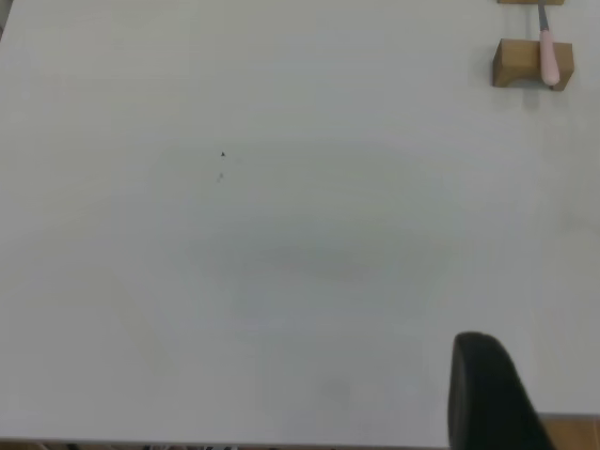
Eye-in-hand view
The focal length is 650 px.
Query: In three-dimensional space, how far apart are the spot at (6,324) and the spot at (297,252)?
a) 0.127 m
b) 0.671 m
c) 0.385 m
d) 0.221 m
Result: d
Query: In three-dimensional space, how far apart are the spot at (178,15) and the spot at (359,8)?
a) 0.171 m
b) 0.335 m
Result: a
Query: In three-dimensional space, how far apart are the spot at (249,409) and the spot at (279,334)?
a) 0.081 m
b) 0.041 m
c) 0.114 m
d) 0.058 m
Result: d
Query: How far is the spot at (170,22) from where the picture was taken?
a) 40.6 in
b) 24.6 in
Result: b
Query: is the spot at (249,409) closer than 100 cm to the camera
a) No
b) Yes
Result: b
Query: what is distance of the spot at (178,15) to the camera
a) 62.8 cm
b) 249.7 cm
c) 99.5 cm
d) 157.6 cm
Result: a
